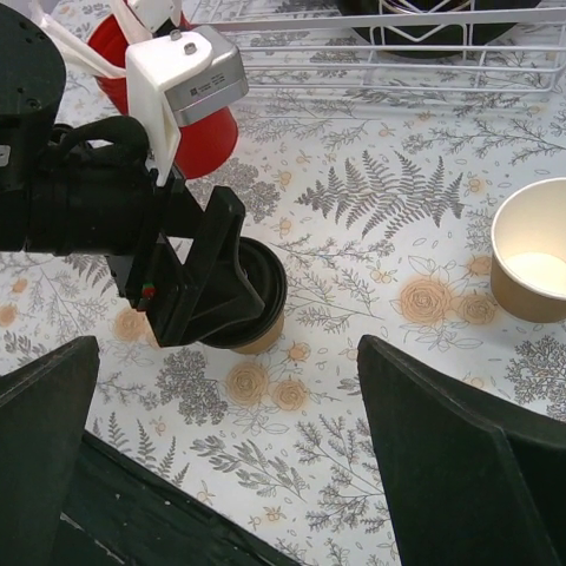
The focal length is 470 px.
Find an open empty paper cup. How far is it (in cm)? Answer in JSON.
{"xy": [546, 250], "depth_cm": 36.7}
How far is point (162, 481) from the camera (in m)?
0.417
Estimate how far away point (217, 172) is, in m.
0.530
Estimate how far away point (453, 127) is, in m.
0.452
